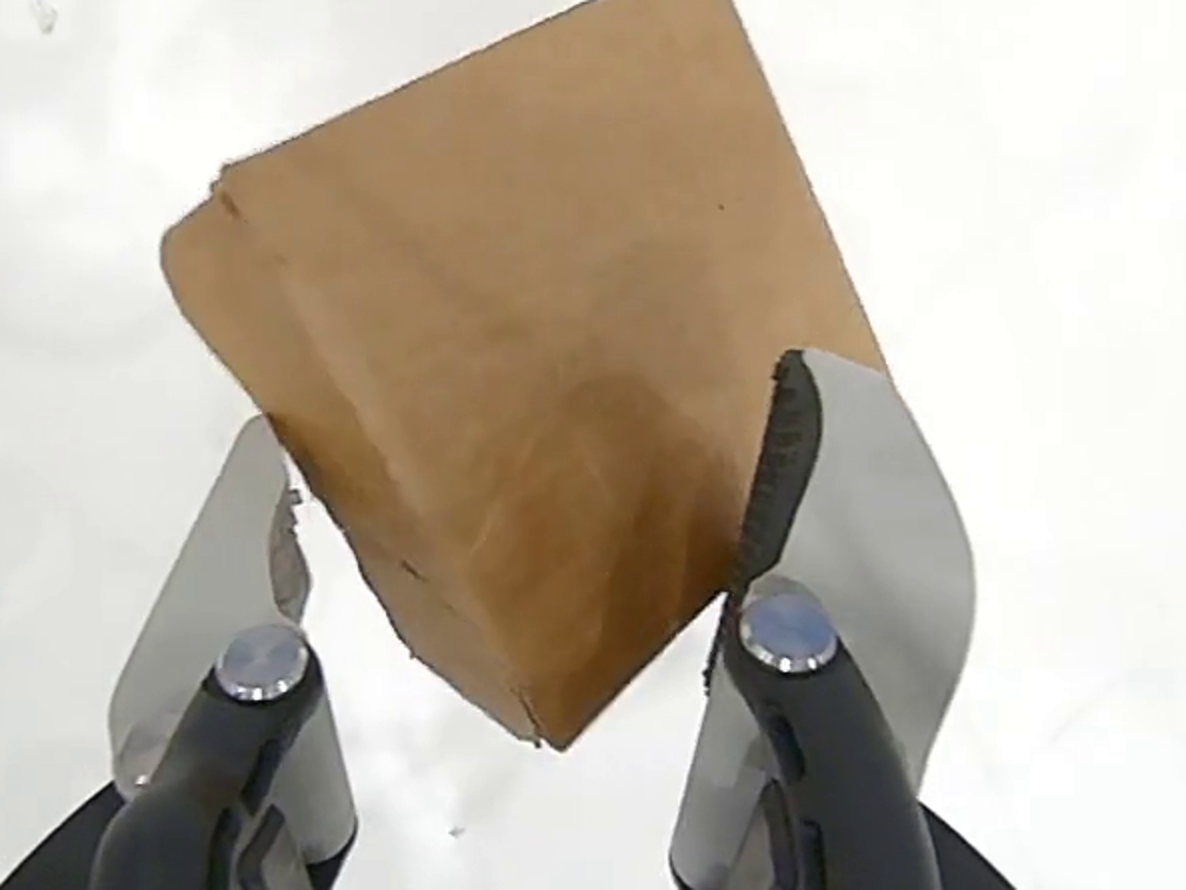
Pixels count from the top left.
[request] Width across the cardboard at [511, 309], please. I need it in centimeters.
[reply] 8.0 centimeters.
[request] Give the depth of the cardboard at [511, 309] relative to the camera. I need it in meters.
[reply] 0.113 meters.
